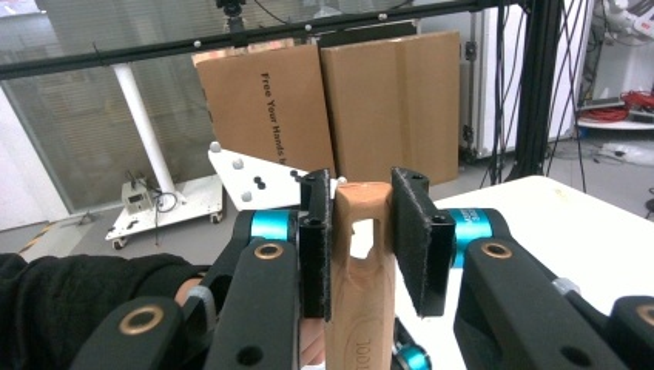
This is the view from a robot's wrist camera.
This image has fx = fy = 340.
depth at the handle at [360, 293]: 4.5 inches.
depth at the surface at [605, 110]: 97.1 inches.
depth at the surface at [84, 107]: 84.5 inches.
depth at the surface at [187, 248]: 74.9 inches.
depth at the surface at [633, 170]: 79.2 inches.
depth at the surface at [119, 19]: 79.9 inches.
